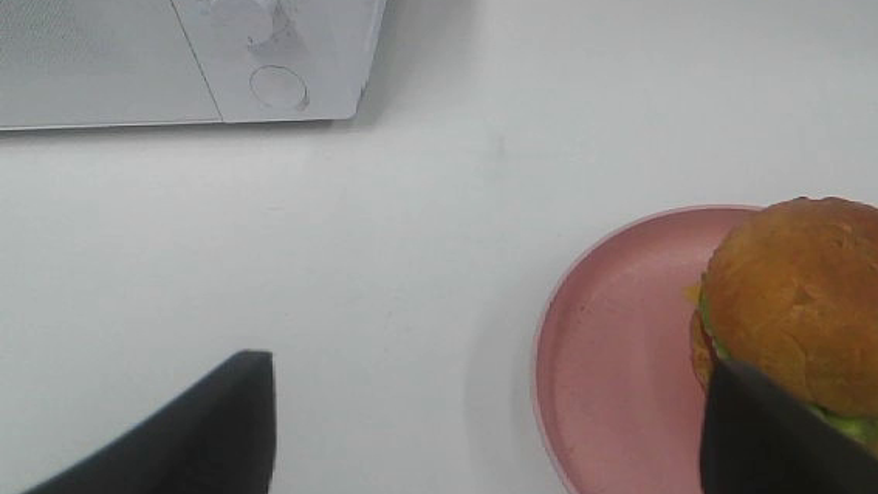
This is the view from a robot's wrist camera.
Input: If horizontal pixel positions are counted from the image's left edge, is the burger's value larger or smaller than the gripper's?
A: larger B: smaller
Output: A: larger
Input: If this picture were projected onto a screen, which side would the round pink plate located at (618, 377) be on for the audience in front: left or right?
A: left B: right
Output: B: right
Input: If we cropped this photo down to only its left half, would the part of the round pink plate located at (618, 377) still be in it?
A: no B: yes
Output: A: no
